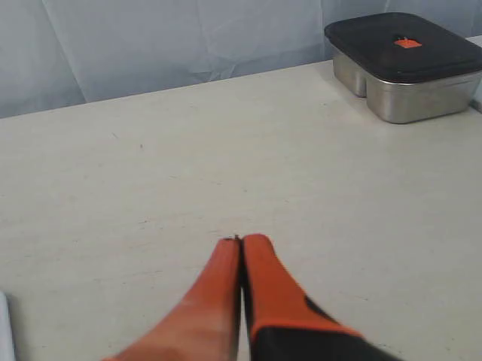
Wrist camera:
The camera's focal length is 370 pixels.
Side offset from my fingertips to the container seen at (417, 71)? Right: 8.4 inches
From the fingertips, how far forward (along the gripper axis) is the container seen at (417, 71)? 13.9 inches
